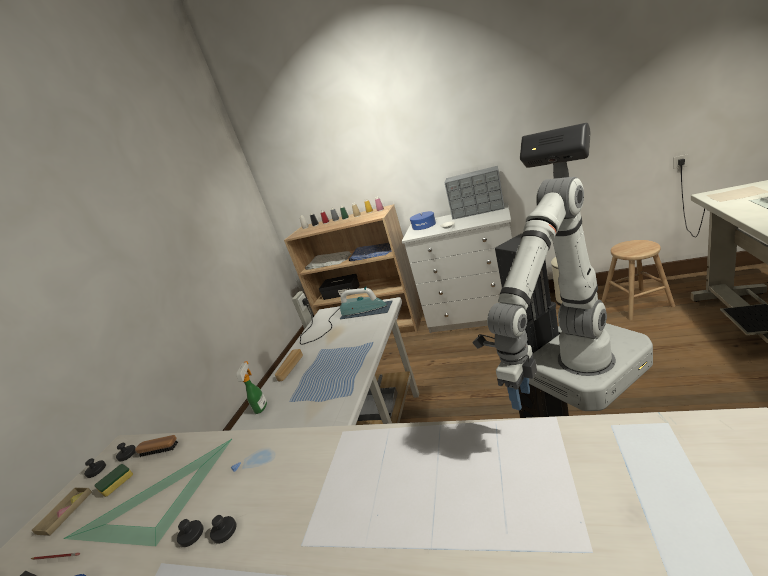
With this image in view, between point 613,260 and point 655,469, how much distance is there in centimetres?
229.6

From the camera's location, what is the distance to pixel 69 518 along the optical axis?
48.97 inches

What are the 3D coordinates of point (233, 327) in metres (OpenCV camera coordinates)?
(-1.147, 0.301, 2.976)

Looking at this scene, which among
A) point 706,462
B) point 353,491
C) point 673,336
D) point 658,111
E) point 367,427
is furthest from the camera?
point 658,111

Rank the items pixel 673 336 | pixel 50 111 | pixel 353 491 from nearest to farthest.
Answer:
1. pixel 353 491
2. pixel 50 111
3. pixel 673 336

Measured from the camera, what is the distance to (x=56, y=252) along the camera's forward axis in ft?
6.235

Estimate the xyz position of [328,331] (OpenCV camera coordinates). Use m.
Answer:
(-0.321, 0.252, 2.259)

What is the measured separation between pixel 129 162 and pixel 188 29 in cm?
140.3

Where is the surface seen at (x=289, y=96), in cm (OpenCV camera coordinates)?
(-75.5, -153.1, 312.1)

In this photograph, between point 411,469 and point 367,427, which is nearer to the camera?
point 411,469

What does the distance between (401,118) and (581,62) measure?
4.148 feet

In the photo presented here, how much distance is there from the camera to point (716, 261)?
100.78 inches

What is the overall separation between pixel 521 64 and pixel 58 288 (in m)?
3.052

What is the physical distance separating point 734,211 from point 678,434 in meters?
1.837

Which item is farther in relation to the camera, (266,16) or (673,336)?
(266,16)

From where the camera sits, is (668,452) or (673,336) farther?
(673,336)

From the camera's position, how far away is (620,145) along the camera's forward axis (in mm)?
2764

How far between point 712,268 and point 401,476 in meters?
2.708

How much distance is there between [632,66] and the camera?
100.37 inches

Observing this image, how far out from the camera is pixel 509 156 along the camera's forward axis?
295.8cm

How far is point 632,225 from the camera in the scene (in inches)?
117.45

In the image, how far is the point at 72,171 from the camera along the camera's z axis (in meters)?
2.030

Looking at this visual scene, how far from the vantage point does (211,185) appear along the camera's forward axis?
2.987 meters
